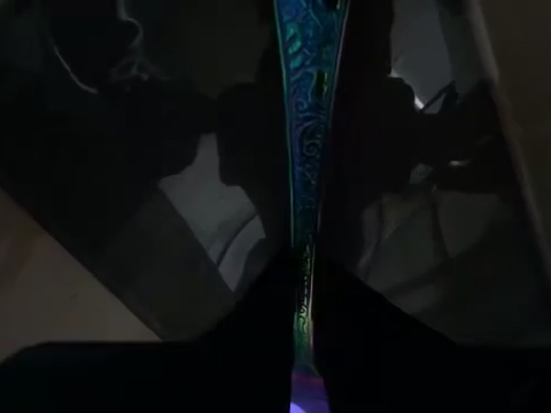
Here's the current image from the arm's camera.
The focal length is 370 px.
Let me check the distance from point <136, 336> to the iridescent spoon located at <303, 138>.
(A) 8.9 centimeters
(B) 83.2 centimeters
(C) 18.8 centimeters
(D) 39.5 centimeters
(A)
depth of the iridescent spoon located at <303, 138>
(A) 8.5 centimeters
(B) 22.4 centimeters
(C) 13.8 centimeters
(D) 36.3 centimeters
(A)
Give me the range from the camera to point <413, 278>.
(A) 5.6 centimeters
(B) 2.9 centimeters
(C) 1.5 centimeters
(D) 10.7 centimeters
(D)
Give the depth of point <444, 184> relative to the camera.
(A) 9.1 centimeters
(B) 4.3 centimeters
(C) 2.0 centimeters
(A)
Checking: how far is point <363, 242> from my camera right now?
(A) 10.2 centimeters
(B) 14.7 centimeters
(A)
Need the closer of point <10, 45> and point <66, 241> to the camera.
(A) point <66, 241>
(B) point <10, 45>
(B)
Report the point-to-point distance between point <413, 278> and point <10, 45>.
(A) 21.9 centimeters
(B) 11.4 centimeters
(B)
What depth would a depth sensor at the camera report for point <442, 91>?
(A) 8.0 centimeters
(B) 2.6 centimeters
(C) 3.8 centimeters
(D) 5.5 centimeters
(A)
